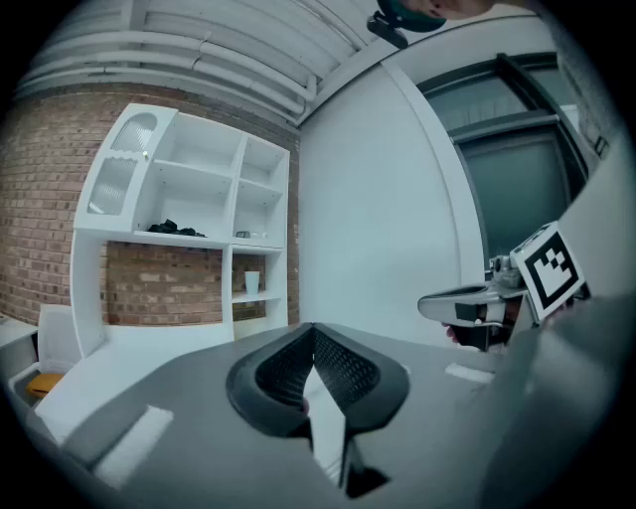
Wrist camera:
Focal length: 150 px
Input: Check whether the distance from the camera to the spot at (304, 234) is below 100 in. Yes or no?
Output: Yes
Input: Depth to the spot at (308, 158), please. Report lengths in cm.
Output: 126.4
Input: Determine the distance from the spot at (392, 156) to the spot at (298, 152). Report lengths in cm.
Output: 104.0
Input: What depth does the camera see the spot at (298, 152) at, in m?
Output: 1.395
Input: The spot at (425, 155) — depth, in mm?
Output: 571
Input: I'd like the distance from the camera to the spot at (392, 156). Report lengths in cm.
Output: 70.6
